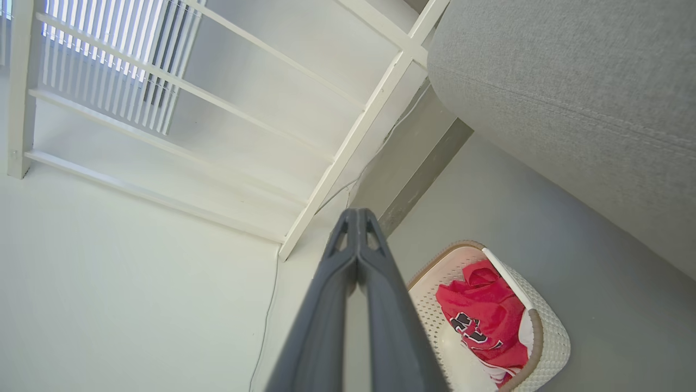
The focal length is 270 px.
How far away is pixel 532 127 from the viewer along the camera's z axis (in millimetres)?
245

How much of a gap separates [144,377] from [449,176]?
1129 mm

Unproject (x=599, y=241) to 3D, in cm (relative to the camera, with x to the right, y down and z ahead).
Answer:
(39.5, 7.6, 40.4)

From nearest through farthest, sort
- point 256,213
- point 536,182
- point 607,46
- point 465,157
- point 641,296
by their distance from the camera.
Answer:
point 607,46 < point 641,296 < point 536,182 < point 465,157 < point 256,213

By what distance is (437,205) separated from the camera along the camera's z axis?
75.5 centimetres

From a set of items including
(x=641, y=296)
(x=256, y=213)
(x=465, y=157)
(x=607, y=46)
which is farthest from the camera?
(x=256, y=213)

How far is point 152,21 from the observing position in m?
0.68

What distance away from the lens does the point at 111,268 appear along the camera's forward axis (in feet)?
2.65

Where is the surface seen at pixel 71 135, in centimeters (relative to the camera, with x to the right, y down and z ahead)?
(-88.1, -18.5, 80.3)

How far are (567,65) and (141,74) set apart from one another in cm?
99.2

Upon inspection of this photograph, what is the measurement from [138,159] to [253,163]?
38.2 cm

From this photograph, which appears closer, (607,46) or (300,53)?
(607,46)

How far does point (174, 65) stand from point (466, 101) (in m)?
0.80

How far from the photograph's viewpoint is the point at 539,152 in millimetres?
260

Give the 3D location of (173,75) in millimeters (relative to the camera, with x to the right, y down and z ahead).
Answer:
(-491, -330, 733)

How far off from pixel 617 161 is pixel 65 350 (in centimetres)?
125.8

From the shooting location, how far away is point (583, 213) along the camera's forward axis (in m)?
0.44

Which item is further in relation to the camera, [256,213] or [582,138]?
[256,213]

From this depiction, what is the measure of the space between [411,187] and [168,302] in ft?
2.89

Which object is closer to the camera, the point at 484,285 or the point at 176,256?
the point at 484,285

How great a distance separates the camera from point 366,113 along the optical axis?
0.81 metres

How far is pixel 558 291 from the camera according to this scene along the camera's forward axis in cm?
42.5

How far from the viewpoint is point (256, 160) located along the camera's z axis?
1.08 meters
